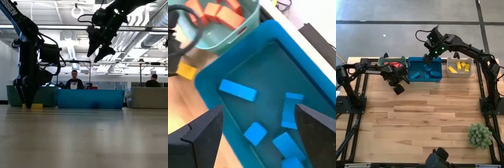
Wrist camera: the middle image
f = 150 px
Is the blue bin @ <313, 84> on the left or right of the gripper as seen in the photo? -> For alignment with the blue bin @ <313, 84>, the direction of travel is right.
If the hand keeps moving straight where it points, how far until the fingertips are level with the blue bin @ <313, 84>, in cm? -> Measured along the approach axis, the fingertips are short of the blue bin @ <313, 84> by 17.5 cm.
